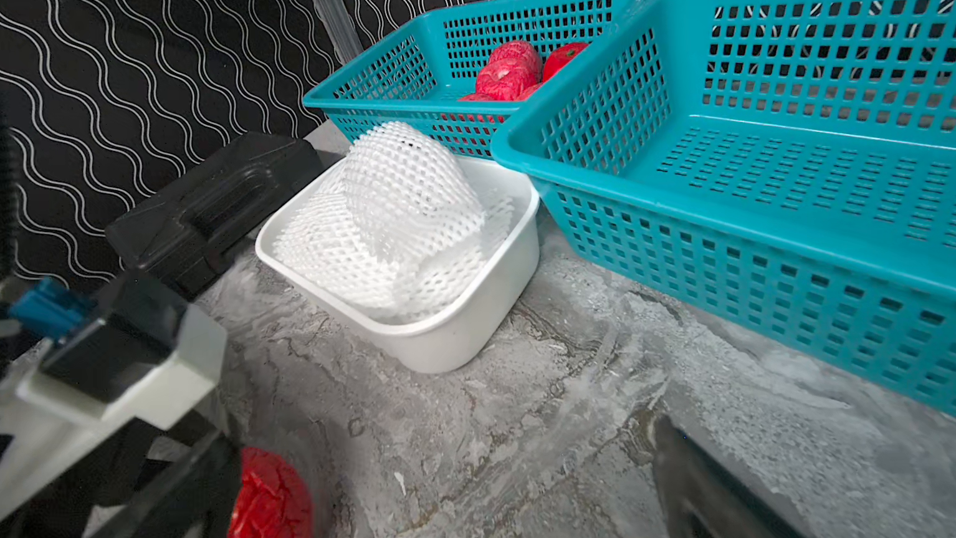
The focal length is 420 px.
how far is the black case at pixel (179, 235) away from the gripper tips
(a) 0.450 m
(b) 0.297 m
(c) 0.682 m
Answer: a
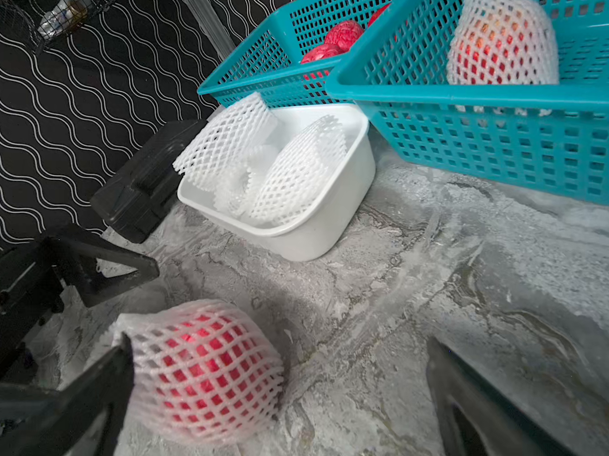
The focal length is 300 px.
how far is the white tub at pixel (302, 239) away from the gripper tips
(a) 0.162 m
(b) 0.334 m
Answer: a
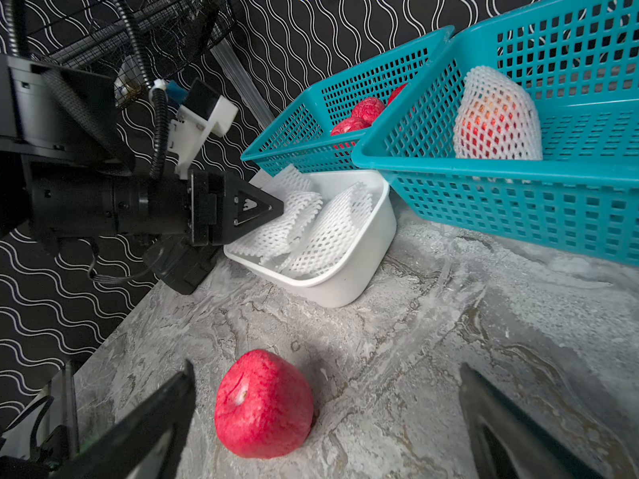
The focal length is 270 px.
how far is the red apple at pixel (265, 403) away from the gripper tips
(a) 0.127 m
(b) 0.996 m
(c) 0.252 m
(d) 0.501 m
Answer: a
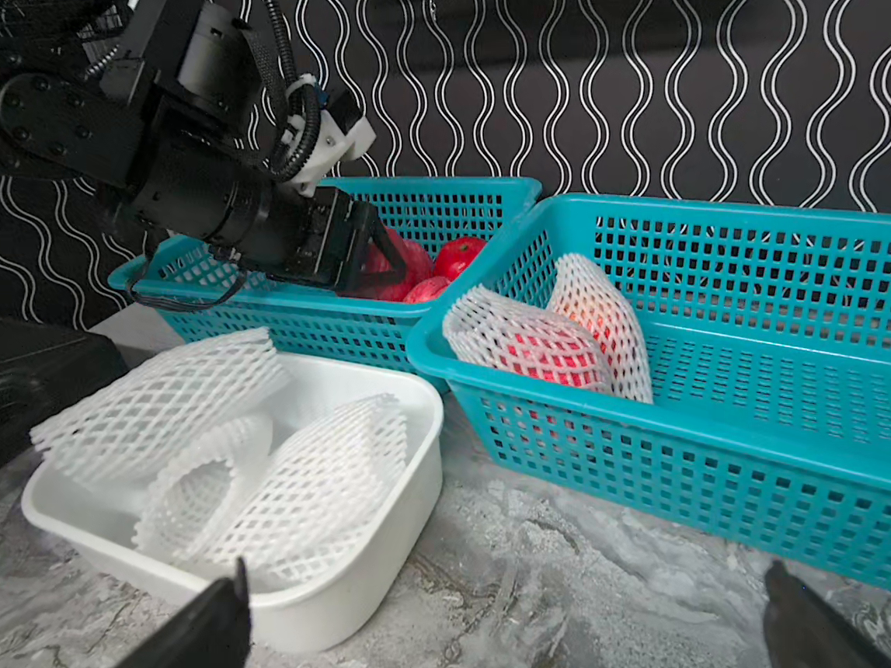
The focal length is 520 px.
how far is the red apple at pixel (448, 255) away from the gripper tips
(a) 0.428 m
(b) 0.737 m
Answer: a
